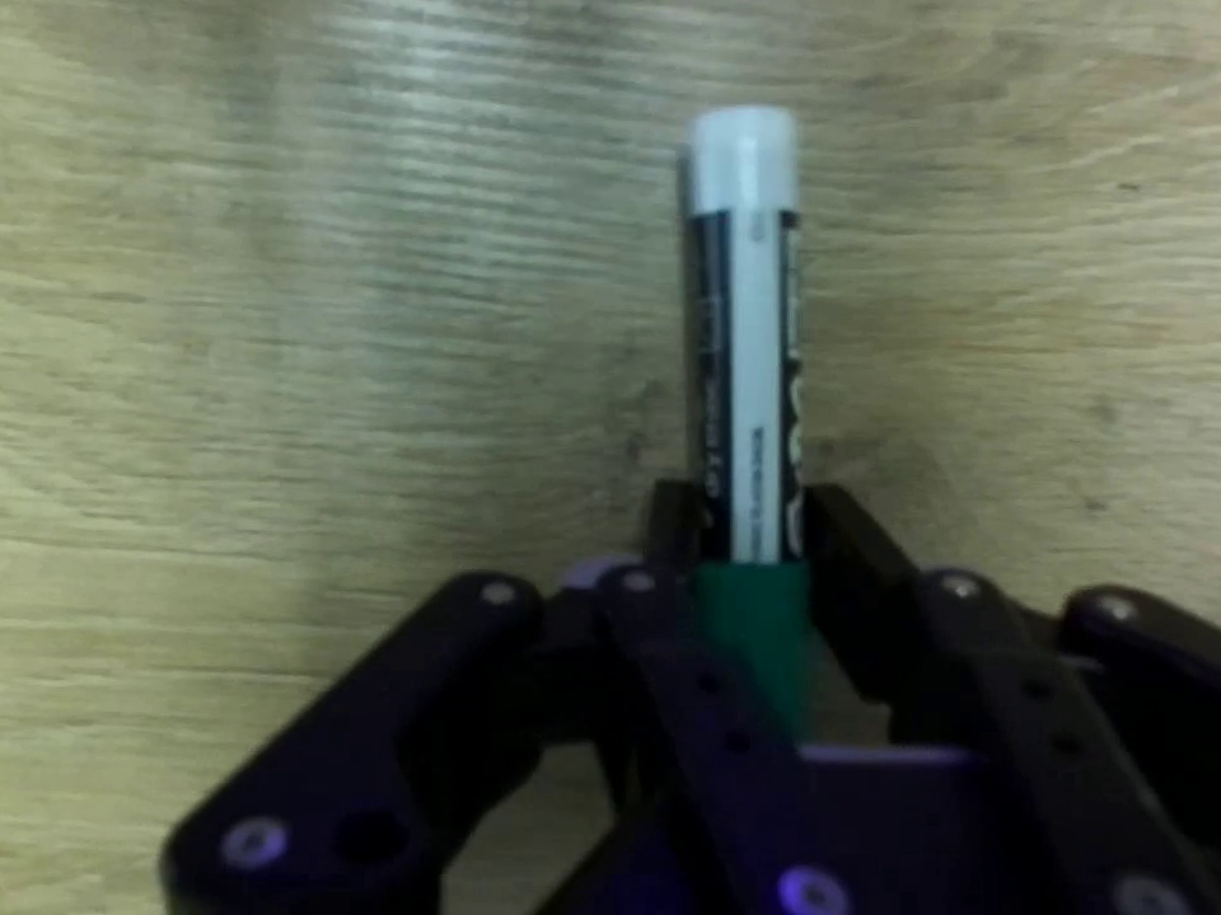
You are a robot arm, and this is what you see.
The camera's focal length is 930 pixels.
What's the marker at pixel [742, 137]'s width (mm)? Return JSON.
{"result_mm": 16}
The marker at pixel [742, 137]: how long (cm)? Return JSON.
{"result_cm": 7.5}
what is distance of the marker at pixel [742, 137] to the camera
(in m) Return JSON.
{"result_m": 0.153}
